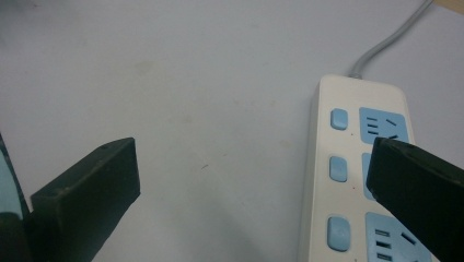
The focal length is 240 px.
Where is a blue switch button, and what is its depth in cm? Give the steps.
Position in the image: (338, 231)
Edges: (327, 234), (349, 234)
Apparent size = 349 − 327 = 22 px
Real size ≈ 1.3 cm
Depth = focal length × real size ÷ apparent size = 240 × 1.3 ÷ 22 = 14.2 cm
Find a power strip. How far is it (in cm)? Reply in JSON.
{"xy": [354, 231], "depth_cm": 13.9}
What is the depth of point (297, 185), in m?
0.186
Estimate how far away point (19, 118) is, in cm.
22.0
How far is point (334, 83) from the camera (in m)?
0.205
